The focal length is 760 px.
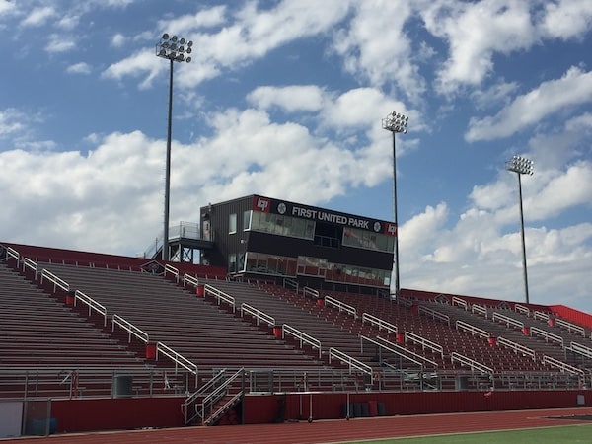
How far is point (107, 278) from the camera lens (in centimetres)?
3750

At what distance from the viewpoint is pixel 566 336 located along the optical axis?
54.8 metres

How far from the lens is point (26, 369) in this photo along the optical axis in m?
21.3

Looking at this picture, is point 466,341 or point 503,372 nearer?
point 503,372

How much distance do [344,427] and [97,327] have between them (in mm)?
11809

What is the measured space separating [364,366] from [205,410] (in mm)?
10983

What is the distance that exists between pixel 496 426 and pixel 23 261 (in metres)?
23.6

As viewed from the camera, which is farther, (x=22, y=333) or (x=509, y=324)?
(x=509, y=324)

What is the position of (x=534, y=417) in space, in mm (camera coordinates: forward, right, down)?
(27266, 8566, 7041)

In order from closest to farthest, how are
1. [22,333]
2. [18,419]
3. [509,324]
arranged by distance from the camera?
[18,419] → [22,333] → [509,324]

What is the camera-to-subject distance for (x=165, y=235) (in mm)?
44812

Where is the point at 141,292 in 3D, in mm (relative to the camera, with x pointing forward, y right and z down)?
(36531, -7437, 3398)

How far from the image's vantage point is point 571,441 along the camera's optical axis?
1770 cm

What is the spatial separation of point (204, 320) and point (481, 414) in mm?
12798

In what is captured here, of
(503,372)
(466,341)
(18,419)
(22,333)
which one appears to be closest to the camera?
(18,419)

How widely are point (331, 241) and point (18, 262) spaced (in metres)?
23.0

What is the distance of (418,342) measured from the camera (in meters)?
40.7

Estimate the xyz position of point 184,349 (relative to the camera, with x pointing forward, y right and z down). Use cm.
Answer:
(2920, -431, 492)

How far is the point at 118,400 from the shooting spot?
2159 cm

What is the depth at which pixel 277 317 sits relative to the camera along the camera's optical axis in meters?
38.7

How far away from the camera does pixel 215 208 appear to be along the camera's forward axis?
5084 cm

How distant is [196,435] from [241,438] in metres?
1.67

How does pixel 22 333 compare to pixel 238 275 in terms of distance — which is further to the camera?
pixel 238 275
